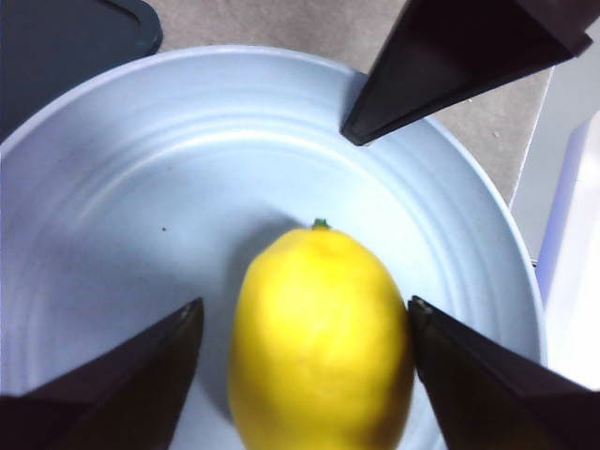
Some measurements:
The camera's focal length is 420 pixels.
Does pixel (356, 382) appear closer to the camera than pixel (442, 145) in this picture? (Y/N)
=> Y
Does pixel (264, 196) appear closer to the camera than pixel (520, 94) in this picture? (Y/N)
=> Y
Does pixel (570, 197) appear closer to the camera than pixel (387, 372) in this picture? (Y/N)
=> N
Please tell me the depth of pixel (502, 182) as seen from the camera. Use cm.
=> Pixel (502, 182) sits about 29.1 centimeters away.
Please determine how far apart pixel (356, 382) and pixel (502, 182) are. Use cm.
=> ~22.8 centimeters
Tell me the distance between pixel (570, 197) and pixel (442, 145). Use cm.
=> Around 16.4 centimeters.
